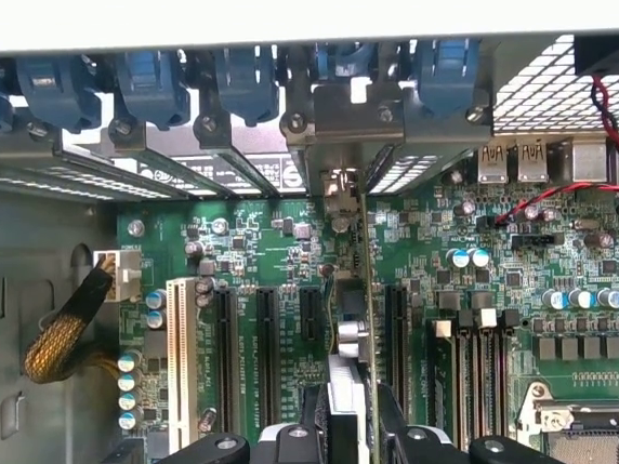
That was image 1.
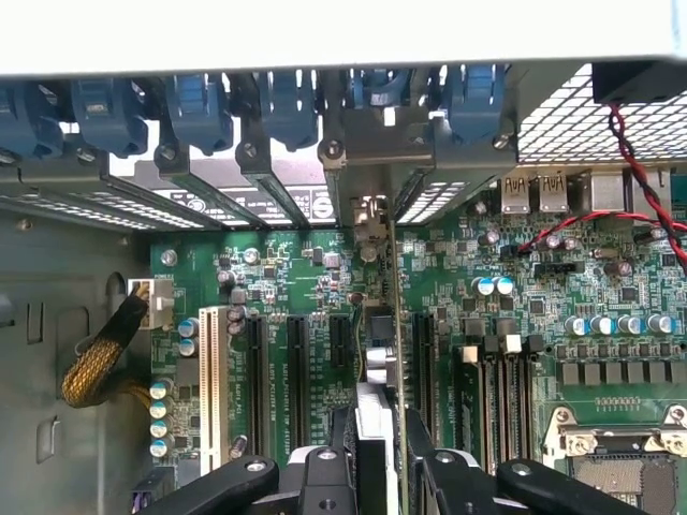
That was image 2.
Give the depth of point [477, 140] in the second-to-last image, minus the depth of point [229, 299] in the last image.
-11.5 centimeters
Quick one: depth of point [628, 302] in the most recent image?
20.9 centimeters
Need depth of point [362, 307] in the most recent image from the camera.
20.4 centimeters
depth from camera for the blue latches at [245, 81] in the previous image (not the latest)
8.5 centimeters
